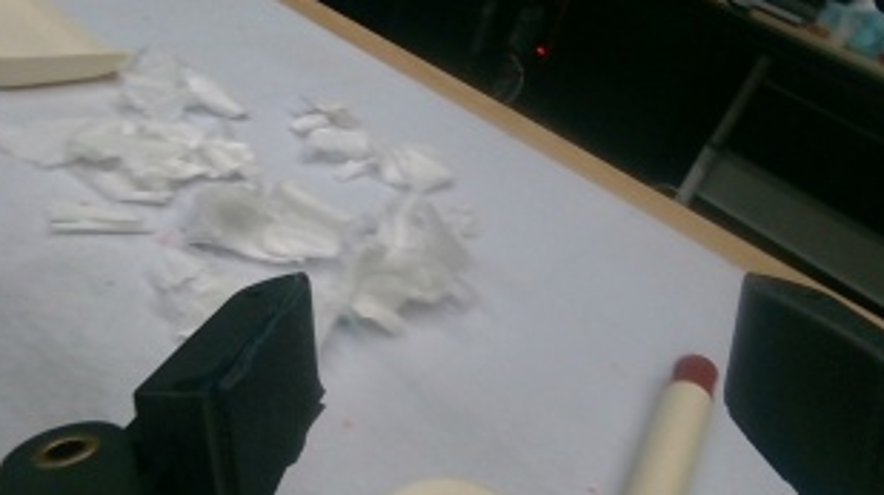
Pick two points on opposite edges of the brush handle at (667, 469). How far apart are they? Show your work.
Actual size ~ 2.2 cm
Opposite edges: (640, 460), (691, 477)
Size in pixels = sqrt((691 - 640)**2 + (477 - 460)**2) = 54 px
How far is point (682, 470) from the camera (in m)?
0.264
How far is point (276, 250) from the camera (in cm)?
31.0
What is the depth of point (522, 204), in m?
0.427
